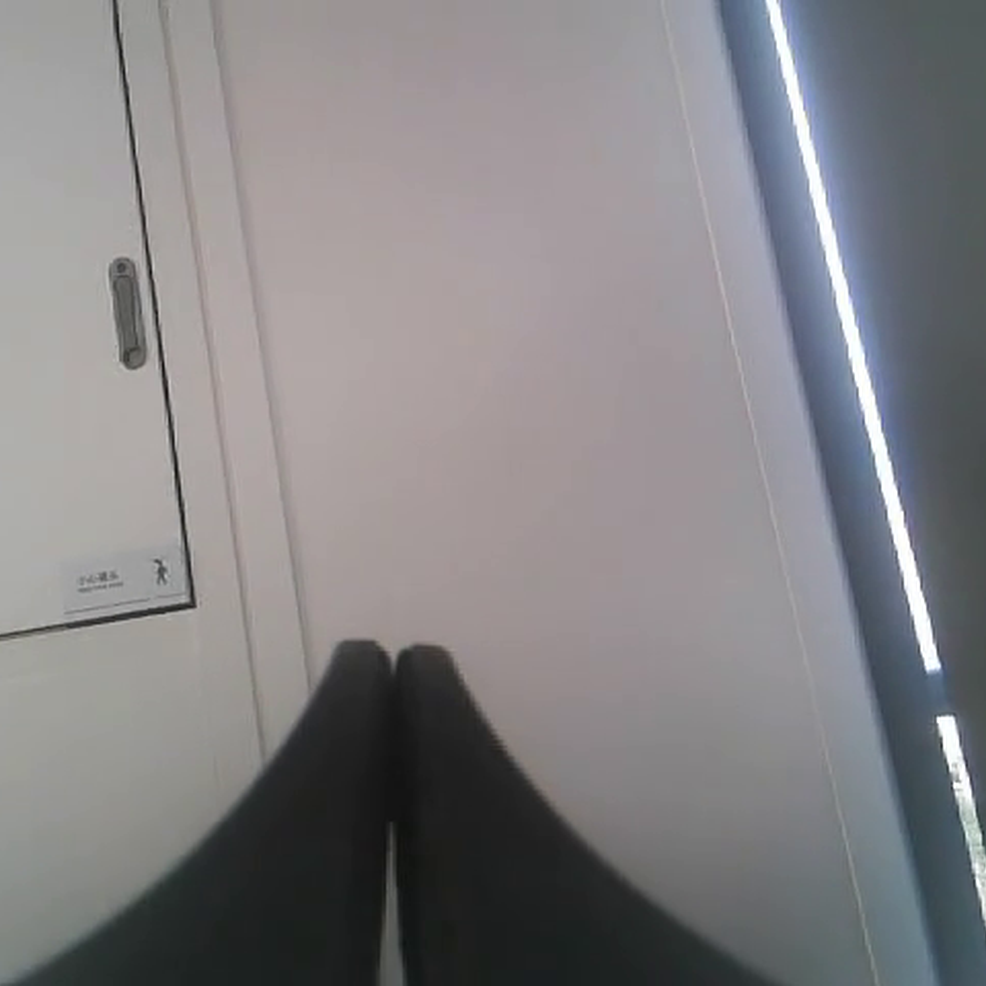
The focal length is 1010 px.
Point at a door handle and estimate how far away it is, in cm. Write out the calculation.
Position in the image: (128, 315)
Endpoints: (120, 257), (136, 369)
Size in pixels = sqrt((136 - 120)^2 + (369 - 257)^2) = 113 px
Physical size: about 13.2 cm
Depth = focal length * physical size / size in pixels = 1010 * 13.2 / 113 = 118.0 cm
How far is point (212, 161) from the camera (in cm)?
117.7
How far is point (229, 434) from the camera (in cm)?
114.1
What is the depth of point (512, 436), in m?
1.131
